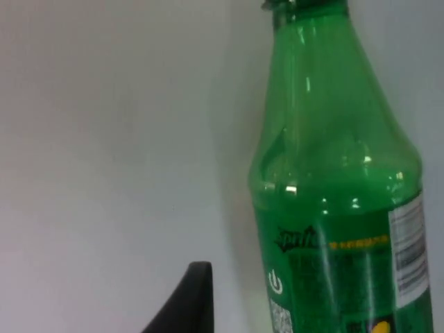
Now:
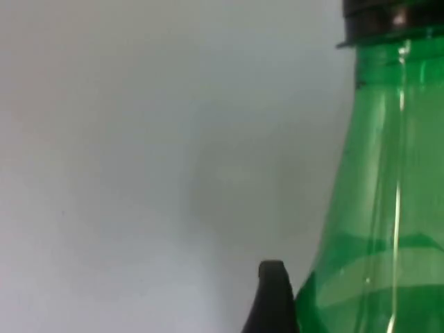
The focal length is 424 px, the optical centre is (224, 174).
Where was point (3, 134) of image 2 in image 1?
[65, 111]
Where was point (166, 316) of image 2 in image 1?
[195, 232]
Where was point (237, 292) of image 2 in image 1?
[245, 210]
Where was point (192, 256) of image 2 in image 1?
[208, 185]
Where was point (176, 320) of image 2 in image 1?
[203, 235]
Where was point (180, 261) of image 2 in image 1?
[200, 190]
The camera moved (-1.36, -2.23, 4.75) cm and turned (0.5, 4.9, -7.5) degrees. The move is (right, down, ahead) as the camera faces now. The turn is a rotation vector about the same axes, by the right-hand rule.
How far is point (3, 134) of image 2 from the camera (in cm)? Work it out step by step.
Match in image 1: (65, 111)
Lens distortion: small
Without the rotation = (65, 111) rotated by (-0.5, -4.9, 7.5) degrees = (32, 89)
Disparity in y = 89 - 134 = -45 px
Pixels from centre = 89 - 174 = -85 px
Depth = (focal length * move down - pixels from centre * move ahead) / disparity = (424 * (-2.23) - (-85) * 4.75) / (-45) = (-945.52 - (-403.75)) / (-45) = -541.77 / (-45) = 12.0 cm
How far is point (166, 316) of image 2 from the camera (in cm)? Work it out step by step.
Match in image 1: (195, 232)
Lens distortion: small
Without the rotation = (195, 232) rotated by (-0.5, -4.9, 7.5) degrees = (151, 230)
Disparity in y = 230 - 316 = -86 px
Pixels from centre = 230 - 174 = 56 px
Depth = (focal length * move down - pixels from centre * move ahead) / disparity = (424 * (-2.23) - 56 * 4.75) / (-86) = (-945.52 - 266) / (-86) = -1211.52 / (-86) = 14.1 cm
